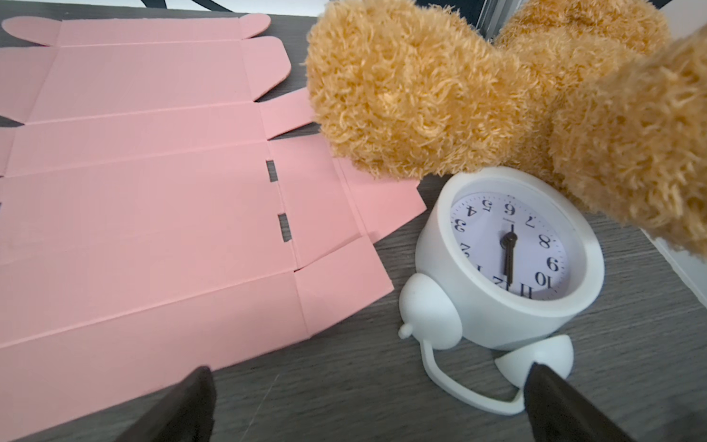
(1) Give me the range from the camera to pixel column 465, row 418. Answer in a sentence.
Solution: In this image, the depth of pixel column 465, row 418 is roughly 14.7 cm.
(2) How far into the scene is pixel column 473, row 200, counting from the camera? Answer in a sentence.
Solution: The picture puts pixel column 473, row 200 at a depth of 17.5 cm.
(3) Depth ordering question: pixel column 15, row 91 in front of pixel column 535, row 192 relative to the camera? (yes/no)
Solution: no
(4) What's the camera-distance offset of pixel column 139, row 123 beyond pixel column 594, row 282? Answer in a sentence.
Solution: The depth of pixel column 139, row 123 exceeds that of pixel column 594, row 282 by 8.4 cm.
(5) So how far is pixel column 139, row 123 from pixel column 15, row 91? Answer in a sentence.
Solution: distance from pixel column 139, row 123 to pixel column 15, row 91 is roughly 8.7 cm
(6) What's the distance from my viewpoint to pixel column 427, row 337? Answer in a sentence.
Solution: From the viewpoint of this photo, pixel column 427, row 337 is 15.8 cm away.
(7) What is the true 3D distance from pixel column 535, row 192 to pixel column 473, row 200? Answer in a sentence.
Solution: The 3D distance between pixel column 535, row 192 and pixel column 473, row 200 comes to 3.4 cm.
